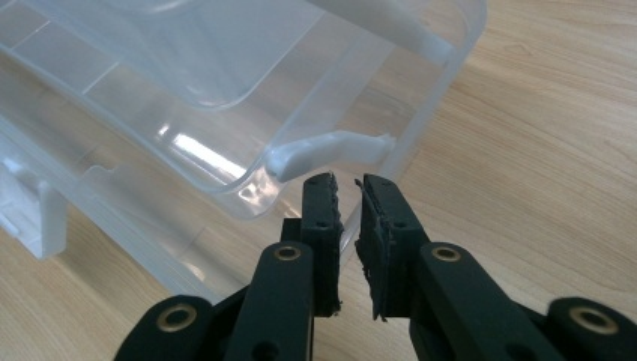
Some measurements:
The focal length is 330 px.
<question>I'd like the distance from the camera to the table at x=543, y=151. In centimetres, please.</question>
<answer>~22.4 centimetres</answer>
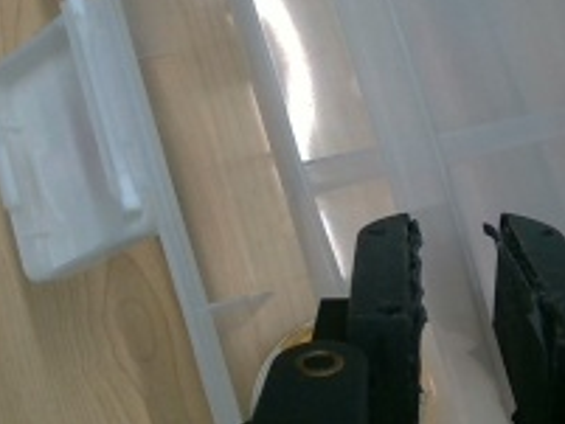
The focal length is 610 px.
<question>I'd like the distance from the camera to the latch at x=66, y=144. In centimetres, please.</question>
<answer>~19.6 centimetres</answer>
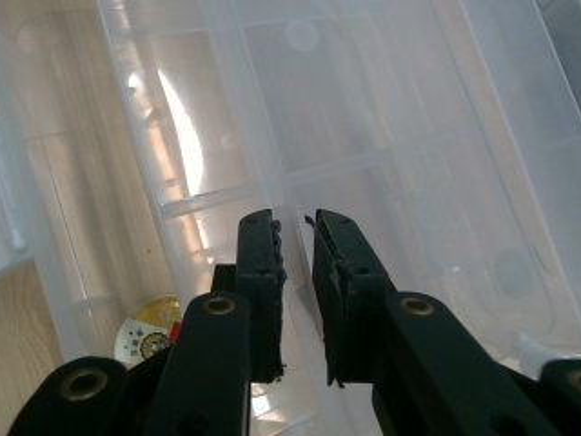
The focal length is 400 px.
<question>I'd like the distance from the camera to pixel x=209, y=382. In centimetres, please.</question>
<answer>~5.4 centimetres</answer>
